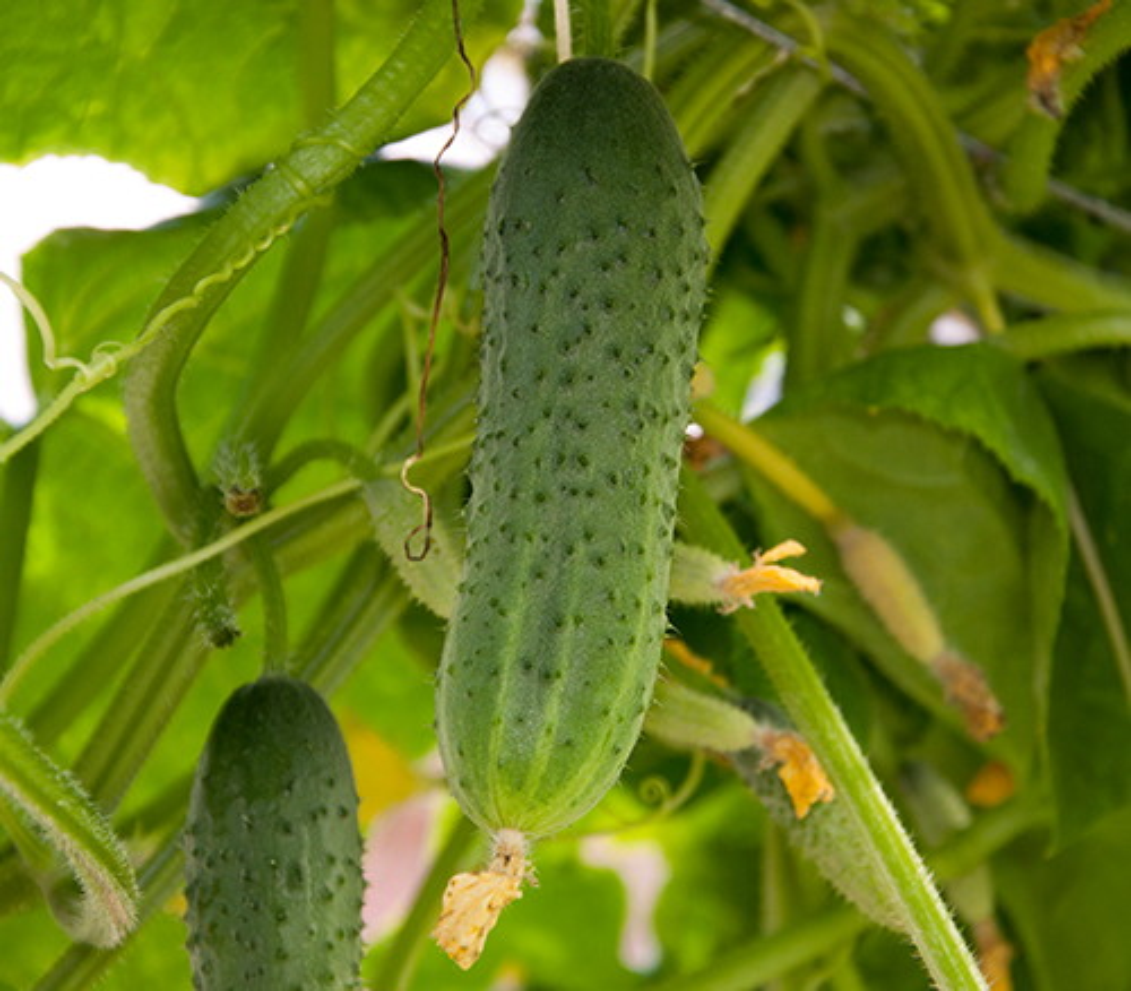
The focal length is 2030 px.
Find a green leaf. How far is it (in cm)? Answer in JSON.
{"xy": [944, 501], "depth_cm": 41.1}
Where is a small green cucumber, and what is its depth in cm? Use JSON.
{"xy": [573, 446], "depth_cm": 29.7}
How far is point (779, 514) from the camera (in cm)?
40.8
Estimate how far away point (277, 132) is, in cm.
45.7
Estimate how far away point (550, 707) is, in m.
0.287
